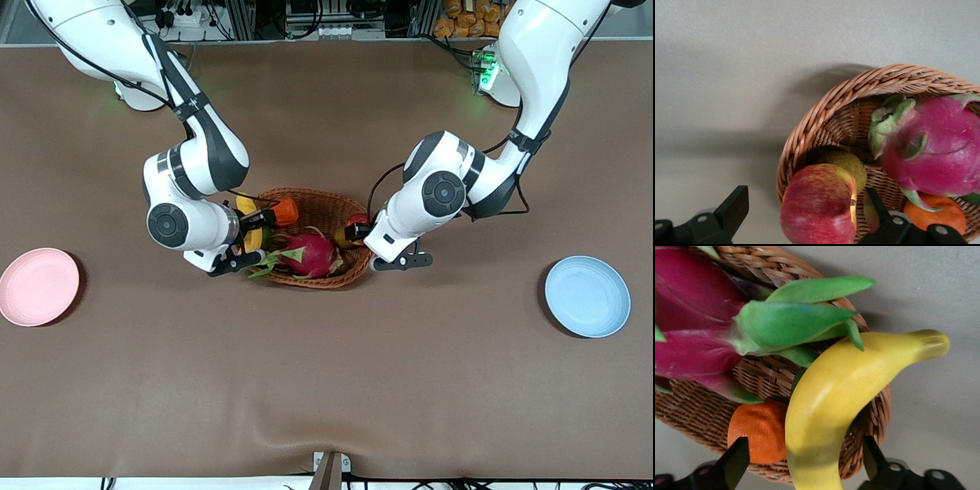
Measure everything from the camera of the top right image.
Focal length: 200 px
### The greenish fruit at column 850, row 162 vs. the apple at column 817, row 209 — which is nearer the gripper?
The apple

